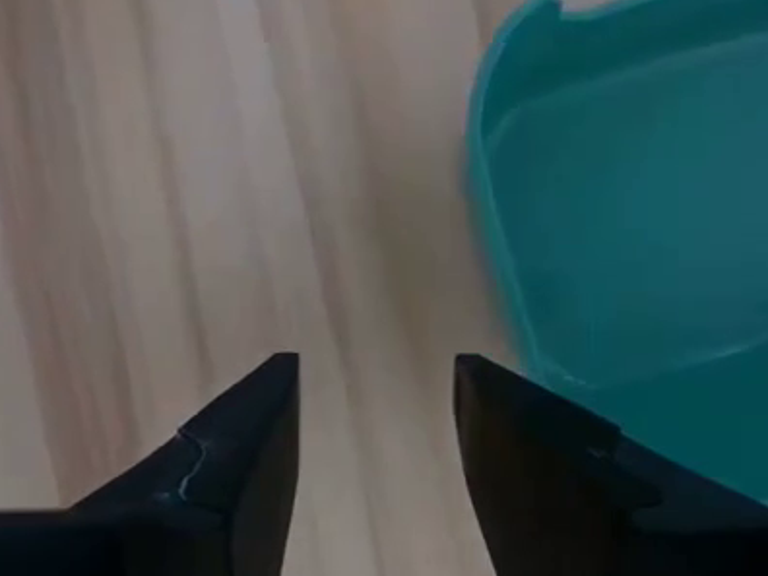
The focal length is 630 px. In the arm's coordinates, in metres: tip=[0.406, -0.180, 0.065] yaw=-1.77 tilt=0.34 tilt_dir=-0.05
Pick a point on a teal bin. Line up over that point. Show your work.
Teal bin: at (701, 198)
Where the gripper would land: (360, 334)
Gap right in the image ≈ 0.092 m
Gap up in the image ≈ 0.037 m
Image right, in the arm's axes = (cos(yaw), sin(yaw)) = (cos(-1.77), sin(-1.77)) = (-0.198, -0.980)
Image up, in the arm's axes = (-sin(yaw), cos(yaw)) = (0.980, -0.198)
Move = gap right × image right + gap up × image up = 0.092 × (-0.198, -0.980) + 0.037 × (0.980, -0.198) = (0.018, -0.097) m
Target = tip + move = (0.406, -0.180) + (0.018, -0.097) = (0.424, -0.277) m
Length of the move = √(0.018² + (-0.097)²) = 0.099 m
Already lined up (within 0.02 m)? 0.099 ≥ 0.02, so no
